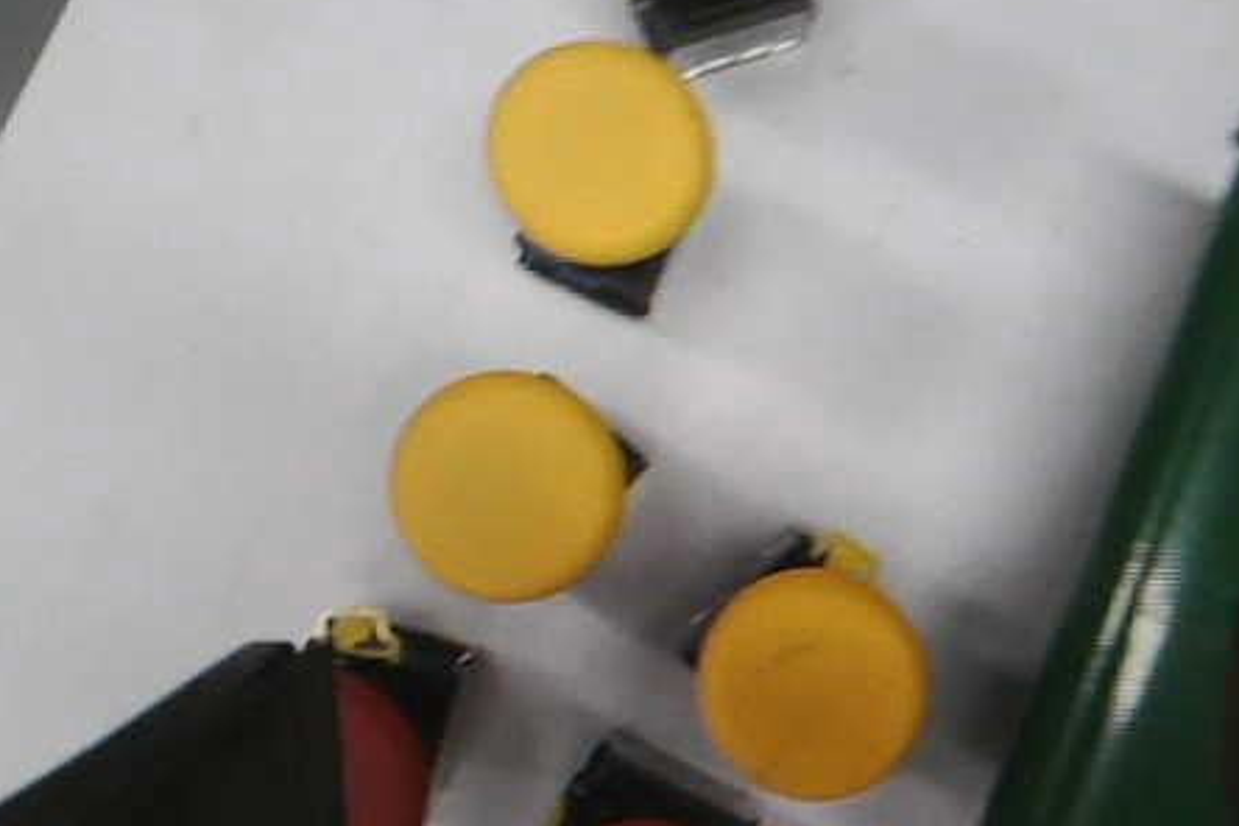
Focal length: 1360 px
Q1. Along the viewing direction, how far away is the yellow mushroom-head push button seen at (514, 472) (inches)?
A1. About 8.8 in from the camera.

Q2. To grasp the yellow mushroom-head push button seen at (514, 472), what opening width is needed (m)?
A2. roughly 0.038 m

